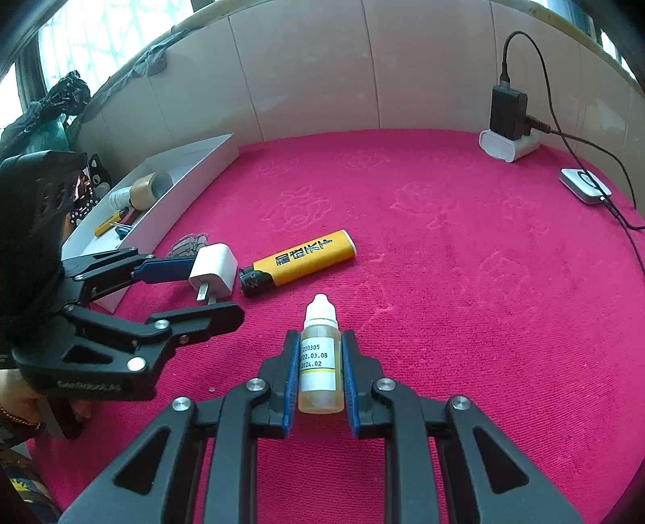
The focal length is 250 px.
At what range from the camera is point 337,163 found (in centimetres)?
26.7

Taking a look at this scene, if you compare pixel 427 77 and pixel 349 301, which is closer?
pixel 349 301

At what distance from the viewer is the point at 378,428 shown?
0.221 feet

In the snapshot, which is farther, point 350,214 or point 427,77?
point 427,77

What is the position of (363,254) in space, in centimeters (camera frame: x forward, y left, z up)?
(16.9, -2.9, 1.2)

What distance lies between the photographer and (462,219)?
0.174 meters

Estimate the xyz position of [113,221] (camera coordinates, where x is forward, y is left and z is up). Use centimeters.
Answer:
(29.6, 34.1, 8.2)

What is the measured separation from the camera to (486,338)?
11.2 centimetres

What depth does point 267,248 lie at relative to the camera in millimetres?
192

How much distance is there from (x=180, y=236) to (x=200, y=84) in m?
0.294

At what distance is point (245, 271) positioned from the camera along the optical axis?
0.163 metres

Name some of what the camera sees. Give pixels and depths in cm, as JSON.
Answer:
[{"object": "tray", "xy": [194, 177], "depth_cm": 26.2}, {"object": "dropper bottle", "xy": [321, 363], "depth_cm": 10.3}, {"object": "charger plug", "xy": [214, 270], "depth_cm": 14.8}]

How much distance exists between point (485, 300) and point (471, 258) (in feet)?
0.111

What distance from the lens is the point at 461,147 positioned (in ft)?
0.849

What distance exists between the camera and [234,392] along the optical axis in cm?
7.5

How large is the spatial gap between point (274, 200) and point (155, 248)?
142mm

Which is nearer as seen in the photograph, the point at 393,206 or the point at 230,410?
the point at 230,410
